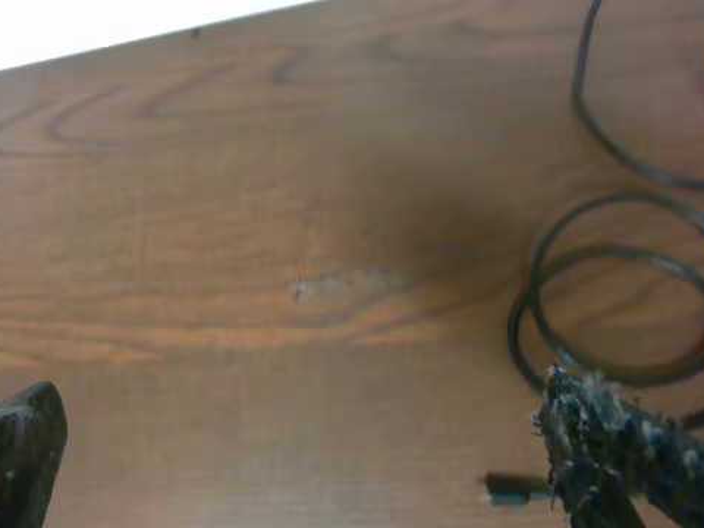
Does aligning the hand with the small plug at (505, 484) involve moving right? yes
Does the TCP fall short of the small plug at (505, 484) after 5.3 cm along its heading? yes
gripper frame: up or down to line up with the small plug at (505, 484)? down
